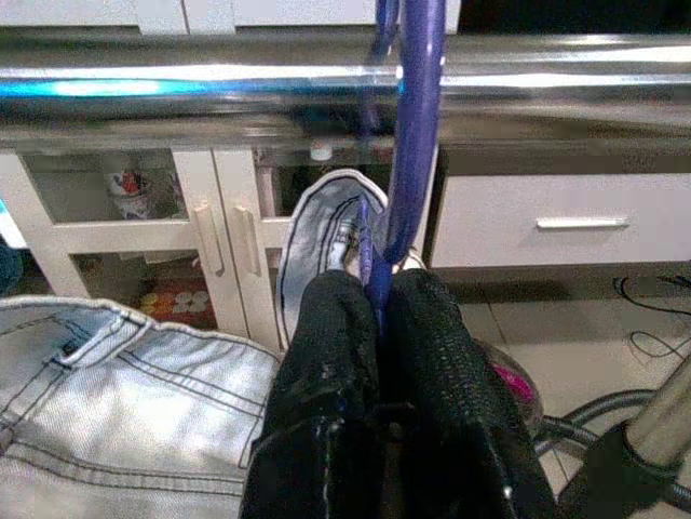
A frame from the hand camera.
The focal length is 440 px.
The distance between the lens and the point at (x=381, y=301) is 0.082m.
The point at (x=227, y=290) is more remote from the camera than the point at (x=479, y=360) by 0.750m.
The point at (x=492, y=264) has a depth from the camera of 0.755m.
